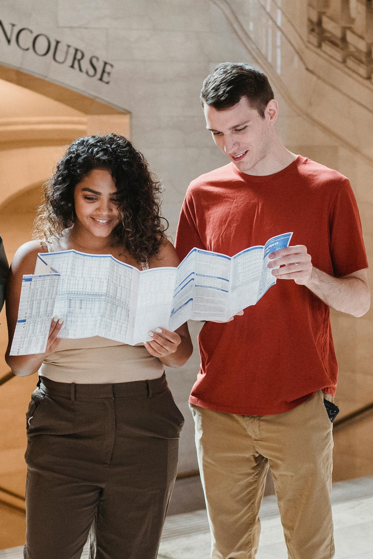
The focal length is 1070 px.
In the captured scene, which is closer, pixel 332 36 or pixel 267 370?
pixel 267 370

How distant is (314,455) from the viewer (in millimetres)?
3094

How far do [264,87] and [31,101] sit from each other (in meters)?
6.09

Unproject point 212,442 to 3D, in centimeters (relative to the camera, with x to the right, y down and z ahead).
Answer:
(8, 49, 323)

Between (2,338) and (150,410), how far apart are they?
7.92 meters

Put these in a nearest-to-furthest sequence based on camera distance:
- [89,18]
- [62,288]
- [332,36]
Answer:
[62,288] < [89,18] < [332,36]

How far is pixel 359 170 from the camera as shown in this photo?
8467mm

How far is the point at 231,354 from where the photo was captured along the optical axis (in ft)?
10.4

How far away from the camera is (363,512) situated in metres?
5.63

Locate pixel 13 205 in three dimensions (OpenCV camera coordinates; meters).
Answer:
(-1.73, -0.74, 10.57)

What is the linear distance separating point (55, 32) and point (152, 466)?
4.55m

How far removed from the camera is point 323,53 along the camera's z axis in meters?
8.64

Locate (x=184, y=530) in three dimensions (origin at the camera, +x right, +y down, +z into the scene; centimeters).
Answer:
(-1, 132, 559)

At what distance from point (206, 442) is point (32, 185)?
7114 mm

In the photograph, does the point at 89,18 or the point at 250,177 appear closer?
the point at 250,177

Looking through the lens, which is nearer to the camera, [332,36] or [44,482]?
[44,482]

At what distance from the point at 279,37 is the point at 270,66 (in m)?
0.28

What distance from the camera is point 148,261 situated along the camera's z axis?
9.95 feet

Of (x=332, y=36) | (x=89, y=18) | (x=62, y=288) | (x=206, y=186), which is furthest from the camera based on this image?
(x=332, y=36)

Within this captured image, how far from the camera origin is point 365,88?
8.51 m

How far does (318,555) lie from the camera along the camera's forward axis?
3120 millimetres

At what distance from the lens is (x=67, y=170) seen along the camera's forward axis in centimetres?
297

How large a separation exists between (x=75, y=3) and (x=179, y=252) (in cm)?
417
